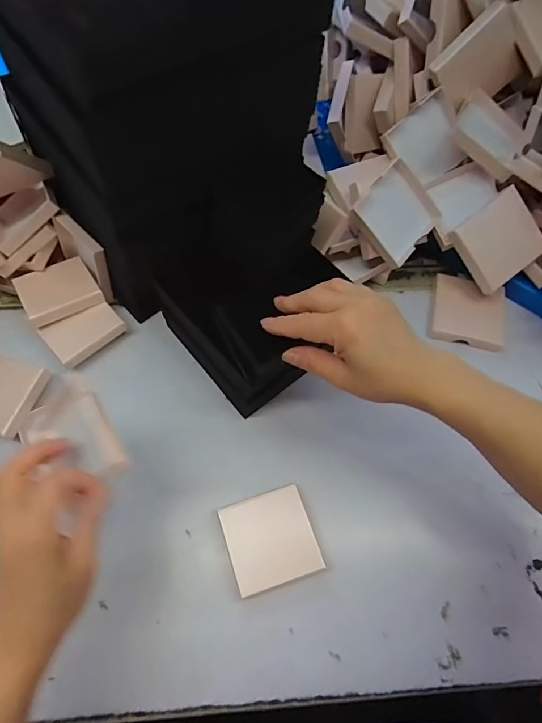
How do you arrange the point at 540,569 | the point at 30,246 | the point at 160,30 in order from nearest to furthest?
the point at 160,30 < the point at 540,569 < the point at 30,246

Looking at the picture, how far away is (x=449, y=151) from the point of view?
1.612 ft

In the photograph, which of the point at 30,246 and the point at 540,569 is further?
the point at 30,246

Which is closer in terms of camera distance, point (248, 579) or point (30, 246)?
point (248, 579)

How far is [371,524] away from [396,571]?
0.04 metres

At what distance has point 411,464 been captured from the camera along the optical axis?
0.42 m

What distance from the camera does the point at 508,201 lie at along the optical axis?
1.457 feet

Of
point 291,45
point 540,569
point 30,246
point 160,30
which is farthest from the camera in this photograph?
point 30,246

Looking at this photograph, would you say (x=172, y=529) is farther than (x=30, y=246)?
No

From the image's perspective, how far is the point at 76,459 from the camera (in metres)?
0.31

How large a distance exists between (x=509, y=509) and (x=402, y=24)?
513 mm

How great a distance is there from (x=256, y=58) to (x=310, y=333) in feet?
0.70

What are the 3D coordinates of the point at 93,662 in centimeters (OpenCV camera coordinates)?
(-14.7, 25.0, 32.4)

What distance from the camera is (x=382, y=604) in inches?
13.90

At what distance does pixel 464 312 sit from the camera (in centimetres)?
46.7

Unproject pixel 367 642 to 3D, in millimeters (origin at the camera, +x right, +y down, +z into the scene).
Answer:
(83, 243, 339)

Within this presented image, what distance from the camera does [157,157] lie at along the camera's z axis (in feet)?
1.07

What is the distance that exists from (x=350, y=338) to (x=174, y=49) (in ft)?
0.79

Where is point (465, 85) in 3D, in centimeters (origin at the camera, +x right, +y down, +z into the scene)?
(20.8, -29.3, 46.3)

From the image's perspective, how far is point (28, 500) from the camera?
0.797 feet

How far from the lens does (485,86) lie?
47.3 cm

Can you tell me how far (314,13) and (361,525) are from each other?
429 mm

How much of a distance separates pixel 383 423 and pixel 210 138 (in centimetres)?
30.8
